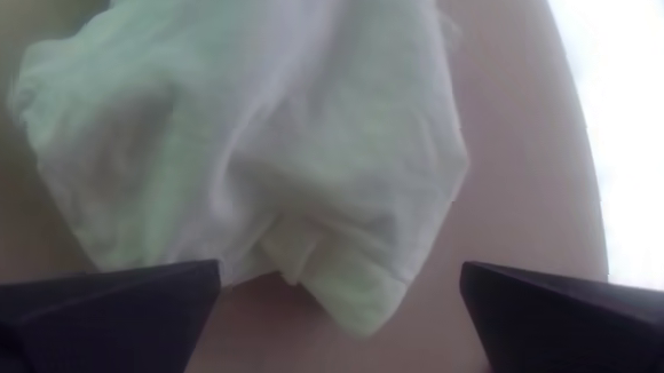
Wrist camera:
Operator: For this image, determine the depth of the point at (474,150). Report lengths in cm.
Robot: 37.5
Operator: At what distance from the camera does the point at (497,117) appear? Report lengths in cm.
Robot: 39.5
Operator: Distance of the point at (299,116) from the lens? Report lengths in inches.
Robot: 6.8
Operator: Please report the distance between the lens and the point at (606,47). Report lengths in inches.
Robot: 23.3
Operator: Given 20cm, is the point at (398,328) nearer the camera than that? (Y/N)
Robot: N
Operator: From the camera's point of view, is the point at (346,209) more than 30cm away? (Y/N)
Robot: N
